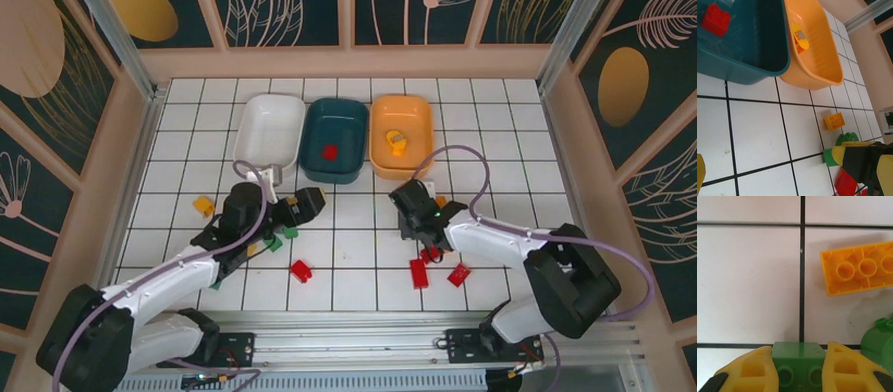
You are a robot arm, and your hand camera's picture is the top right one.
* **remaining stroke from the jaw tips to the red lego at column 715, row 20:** 20 centimetres
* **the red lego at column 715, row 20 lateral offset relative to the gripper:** Left by 10 centimetres
